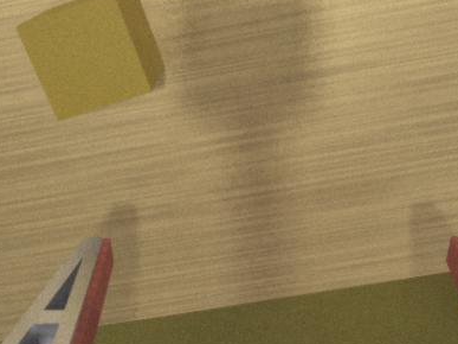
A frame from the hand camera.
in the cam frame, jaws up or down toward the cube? Up
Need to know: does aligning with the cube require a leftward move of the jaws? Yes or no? Yes
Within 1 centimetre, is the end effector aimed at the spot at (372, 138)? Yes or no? No
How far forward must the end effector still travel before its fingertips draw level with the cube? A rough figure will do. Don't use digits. Two centimetres
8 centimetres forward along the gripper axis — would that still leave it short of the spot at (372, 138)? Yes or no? No
